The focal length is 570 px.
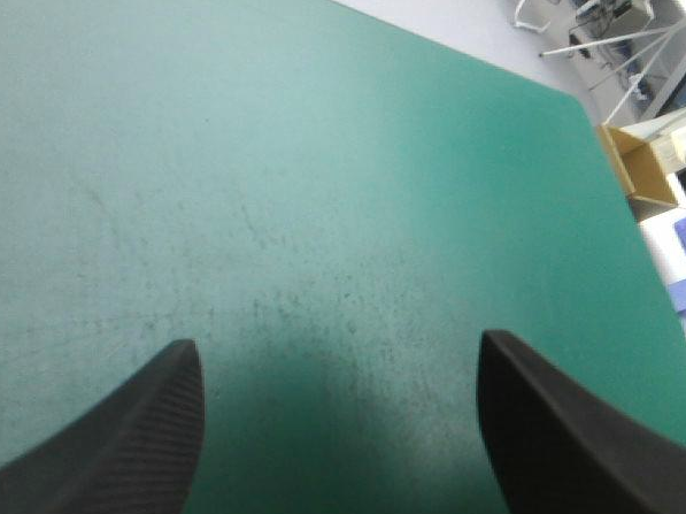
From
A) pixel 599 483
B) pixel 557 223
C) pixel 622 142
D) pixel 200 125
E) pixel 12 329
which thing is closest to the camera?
pixel 599 483

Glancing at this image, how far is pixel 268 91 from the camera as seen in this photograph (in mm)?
467

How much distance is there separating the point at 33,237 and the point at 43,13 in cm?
16.3

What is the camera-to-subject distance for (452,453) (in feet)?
1.41

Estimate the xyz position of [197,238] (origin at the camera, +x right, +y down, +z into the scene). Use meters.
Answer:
(-0.096, -0.012, 0.371)

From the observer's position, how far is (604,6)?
3291 mm

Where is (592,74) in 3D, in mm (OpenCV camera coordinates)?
(1559, -1148, 3556)

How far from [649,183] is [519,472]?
5.854ft

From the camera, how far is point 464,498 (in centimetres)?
41.9

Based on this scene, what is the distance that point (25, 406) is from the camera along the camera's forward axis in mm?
276

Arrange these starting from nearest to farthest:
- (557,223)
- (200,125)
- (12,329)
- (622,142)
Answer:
1. (12,329)
2. (200,125)
3. (557,223)
4. (622,142)

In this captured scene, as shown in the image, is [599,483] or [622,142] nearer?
[599,483]

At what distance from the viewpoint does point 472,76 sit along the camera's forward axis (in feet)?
2.30

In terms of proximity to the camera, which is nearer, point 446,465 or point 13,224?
point 13,224

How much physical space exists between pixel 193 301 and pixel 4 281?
0.10 m

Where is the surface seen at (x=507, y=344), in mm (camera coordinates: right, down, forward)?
(31, 16, 109)

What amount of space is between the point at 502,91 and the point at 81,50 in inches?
20.96

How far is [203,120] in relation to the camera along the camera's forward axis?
1.356 feet

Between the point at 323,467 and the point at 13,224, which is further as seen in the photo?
the point at 323,467

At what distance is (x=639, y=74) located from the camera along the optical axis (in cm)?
340.5

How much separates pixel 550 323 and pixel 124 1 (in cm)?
47.6

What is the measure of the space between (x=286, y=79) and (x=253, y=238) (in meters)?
0.17

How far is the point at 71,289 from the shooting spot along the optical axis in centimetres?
31.0
